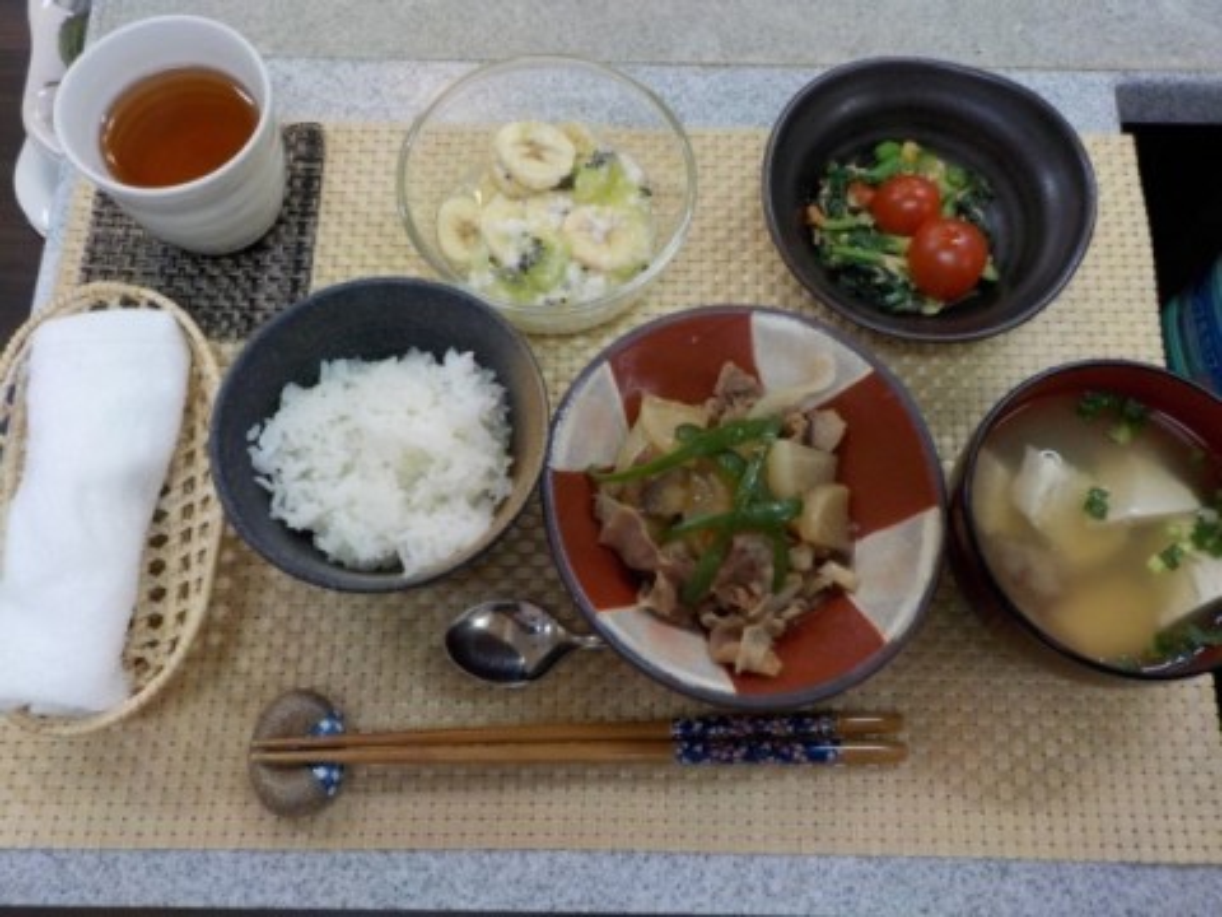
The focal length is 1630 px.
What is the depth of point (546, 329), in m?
0.607
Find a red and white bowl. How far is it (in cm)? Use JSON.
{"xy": [864, 464], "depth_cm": 55.5}
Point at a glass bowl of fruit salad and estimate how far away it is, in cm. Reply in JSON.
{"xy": [548, 189], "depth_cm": 62.7}
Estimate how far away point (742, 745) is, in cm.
54.9
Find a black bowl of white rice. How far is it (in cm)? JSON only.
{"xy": [378, 434], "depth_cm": 56.3}
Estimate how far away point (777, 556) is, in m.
0.535
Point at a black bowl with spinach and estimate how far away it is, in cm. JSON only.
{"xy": [963, 138], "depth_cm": 62.5}
